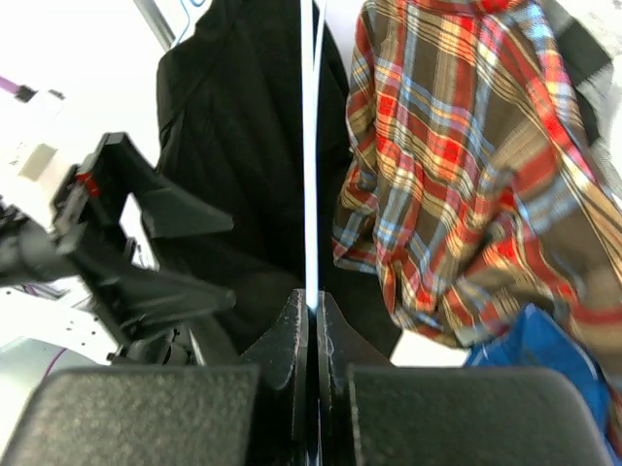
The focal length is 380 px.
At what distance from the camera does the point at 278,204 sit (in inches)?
21.28

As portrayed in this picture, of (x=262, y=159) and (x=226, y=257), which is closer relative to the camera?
(x=226, y=257)

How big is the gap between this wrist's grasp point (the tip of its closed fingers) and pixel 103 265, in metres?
0.149

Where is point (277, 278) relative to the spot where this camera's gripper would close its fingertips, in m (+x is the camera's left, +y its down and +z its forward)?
(0.044, 0.030, 0.314)

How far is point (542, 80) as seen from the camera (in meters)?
0.234

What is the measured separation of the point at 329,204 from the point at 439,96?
0.316 meters

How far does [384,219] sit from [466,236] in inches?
5.41

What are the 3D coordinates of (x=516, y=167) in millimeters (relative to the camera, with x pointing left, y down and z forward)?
(-143, -49, 267)

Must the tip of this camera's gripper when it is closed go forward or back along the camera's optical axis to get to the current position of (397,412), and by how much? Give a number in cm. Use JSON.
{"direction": "back", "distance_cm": 11.6}

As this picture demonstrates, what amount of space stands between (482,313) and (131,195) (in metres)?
0.376

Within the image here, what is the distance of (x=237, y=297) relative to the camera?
1.389ft

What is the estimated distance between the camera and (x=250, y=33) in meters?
0.419

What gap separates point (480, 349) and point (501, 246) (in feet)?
0.582

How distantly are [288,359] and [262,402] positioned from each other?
1.24 inches

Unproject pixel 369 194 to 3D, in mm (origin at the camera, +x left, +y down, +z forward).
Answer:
(-82, -63, 567)

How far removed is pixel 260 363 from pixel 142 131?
674mm

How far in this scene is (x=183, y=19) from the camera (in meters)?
0.384

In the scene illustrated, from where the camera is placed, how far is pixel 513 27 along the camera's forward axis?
24.2cm

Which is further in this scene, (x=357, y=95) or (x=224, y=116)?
(x=357, y=95)

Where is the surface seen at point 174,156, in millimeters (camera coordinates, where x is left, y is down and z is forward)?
(146, -83, 393)

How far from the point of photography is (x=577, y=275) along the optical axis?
257 mm

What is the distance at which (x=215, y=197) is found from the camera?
17.70 inches

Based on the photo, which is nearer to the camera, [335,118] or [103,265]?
[103,265]

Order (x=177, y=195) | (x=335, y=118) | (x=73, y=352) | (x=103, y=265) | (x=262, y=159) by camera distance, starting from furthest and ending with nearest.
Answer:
(x=73, y=352) > (x=335, y=118) > (x=262, y=159) > (x=177, y=195) > (x=103, y=265)

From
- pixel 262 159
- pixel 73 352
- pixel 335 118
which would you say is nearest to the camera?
pixel 262 159

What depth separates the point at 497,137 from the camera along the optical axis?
0.285 m

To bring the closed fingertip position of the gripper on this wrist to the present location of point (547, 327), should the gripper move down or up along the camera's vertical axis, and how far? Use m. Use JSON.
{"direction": "down", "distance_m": 0.060}
